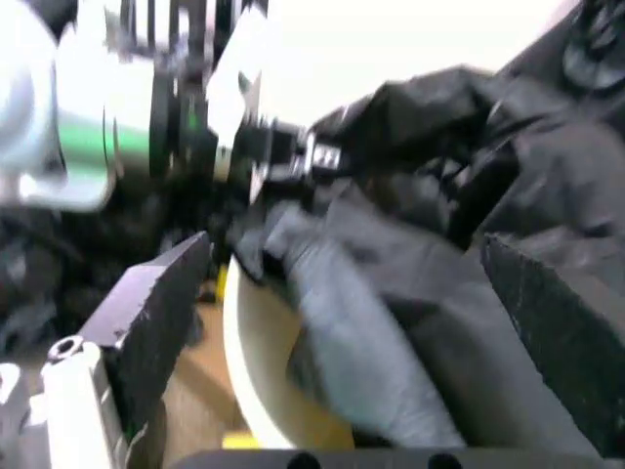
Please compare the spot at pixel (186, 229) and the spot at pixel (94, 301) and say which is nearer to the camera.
the spot at pixel (94, 301)
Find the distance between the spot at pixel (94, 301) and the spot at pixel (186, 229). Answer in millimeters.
210 millimetres
